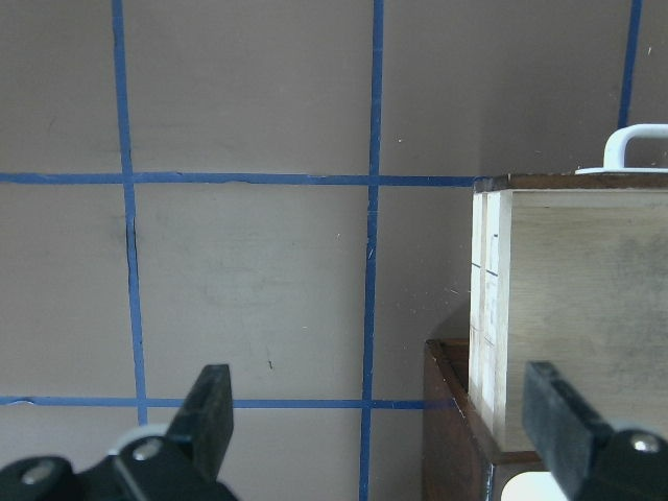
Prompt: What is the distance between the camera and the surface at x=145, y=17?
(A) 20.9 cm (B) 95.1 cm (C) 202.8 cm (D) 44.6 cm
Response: D

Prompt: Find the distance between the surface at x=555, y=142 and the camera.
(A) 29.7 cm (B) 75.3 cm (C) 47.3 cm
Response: C

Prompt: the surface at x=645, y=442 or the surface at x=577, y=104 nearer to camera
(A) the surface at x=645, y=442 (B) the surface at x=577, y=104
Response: A

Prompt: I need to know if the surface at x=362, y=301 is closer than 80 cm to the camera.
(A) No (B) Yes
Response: B

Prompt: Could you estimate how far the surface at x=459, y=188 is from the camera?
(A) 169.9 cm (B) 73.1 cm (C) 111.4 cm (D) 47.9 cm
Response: D

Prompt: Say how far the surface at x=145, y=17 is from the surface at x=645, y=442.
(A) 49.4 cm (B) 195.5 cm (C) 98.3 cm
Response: A

